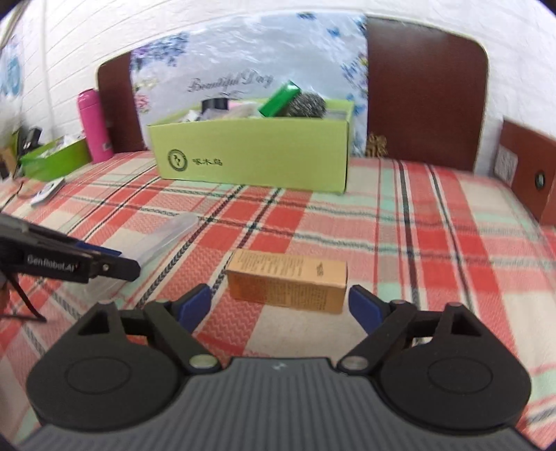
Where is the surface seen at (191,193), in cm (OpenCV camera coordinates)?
(-11.3, -4.0, 32.5)

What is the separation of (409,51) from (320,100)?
0.184m

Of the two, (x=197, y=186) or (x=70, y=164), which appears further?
(x=70, y=164)

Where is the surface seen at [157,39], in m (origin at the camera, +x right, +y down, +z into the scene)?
(-0.255, -0.389, 0.394)

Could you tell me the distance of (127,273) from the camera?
6.88 inches

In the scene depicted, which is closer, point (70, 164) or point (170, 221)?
point (170, 221)

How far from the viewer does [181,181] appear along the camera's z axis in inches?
14.10

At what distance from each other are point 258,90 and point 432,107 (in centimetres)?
29.4

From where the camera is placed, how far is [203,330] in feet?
0.529

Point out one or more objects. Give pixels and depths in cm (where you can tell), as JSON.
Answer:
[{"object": "pink bottle", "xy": [93, 125], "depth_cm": 48.4}, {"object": "green tray", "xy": [56, 161]}, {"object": "brown headboard", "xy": [423, 86], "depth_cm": 31.8}, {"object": "small tan carton", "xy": [288, 283], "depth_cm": 16.1}]

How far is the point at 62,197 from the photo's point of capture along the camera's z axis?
0.363m

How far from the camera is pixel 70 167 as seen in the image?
492mm

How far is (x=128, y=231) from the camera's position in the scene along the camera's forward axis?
0.265m

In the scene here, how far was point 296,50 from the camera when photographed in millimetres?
348

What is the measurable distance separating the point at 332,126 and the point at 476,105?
28.8cm

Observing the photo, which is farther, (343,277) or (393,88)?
(393,88)

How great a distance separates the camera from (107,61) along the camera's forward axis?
0.444 meters

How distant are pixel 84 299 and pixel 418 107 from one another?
500 mm
